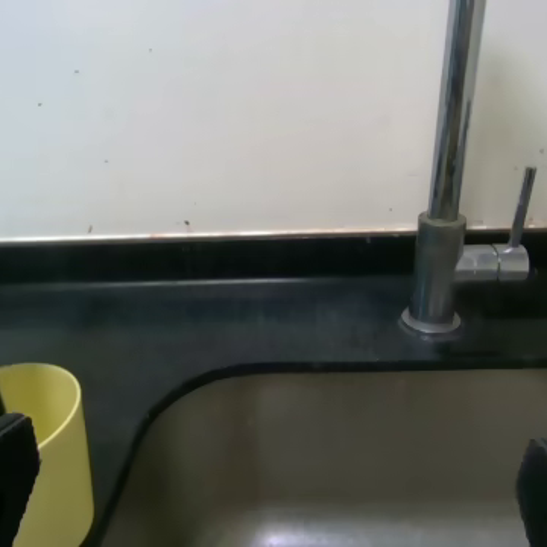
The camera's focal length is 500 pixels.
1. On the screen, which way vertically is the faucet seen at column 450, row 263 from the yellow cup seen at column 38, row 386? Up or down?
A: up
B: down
A: up
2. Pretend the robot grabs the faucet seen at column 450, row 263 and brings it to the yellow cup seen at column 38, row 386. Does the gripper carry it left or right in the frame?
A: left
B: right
A: left
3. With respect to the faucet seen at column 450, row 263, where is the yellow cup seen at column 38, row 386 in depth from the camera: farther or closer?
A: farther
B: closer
B: closer
